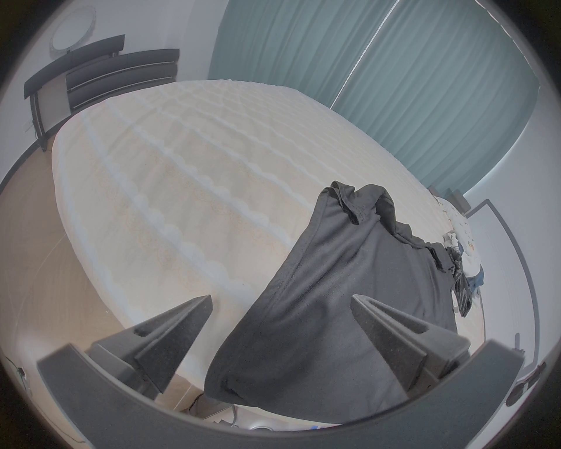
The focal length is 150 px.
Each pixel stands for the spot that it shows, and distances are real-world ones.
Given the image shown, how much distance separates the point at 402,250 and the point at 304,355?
11.04 inches

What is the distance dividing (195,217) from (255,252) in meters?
0.073

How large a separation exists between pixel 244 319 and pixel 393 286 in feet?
0.733

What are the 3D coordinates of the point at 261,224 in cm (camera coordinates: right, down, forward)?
(-2.1, 0.0, 17.2)

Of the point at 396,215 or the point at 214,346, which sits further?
the point at 396,215

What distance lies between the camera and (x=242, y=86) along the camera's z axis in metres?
0.517

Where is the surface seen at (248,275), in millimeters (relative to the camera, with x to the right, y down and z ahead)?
(-29, 47, 135)

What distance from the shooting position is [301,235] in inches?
7.05

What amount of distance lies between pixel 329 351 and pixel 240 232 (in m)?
0.150

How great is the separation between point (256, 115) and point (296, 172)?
23.2cm

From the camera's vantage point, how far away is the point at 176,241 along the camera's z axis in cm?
12.6

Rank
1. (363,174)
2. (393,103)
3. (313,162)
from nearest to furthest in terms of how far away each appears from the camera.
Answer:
(313,162)
(363,174)
(393,103)

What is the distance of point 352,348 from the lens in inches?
4.80

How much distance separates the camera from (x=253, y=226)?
166mm

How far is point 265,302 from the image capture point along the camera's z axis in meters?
0.122

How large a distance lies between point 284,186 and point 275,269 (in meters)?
0.125

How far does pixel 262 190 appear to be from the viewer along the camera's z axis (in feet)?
0.662

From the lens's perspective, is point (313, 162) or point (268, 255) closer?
point (268, 255)

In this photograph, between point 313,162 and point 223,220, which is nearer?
point 223,220

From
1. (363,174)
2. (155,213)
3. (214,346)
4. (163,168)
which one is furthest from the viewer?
(363,174)

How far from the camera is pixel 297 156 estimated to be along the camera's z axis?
290 millimetres

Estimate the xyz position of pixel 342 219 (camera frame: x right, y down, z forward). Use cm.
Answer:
(9.6, -0.7, 22.2)

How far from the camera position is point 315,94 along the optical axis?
45.79 inches
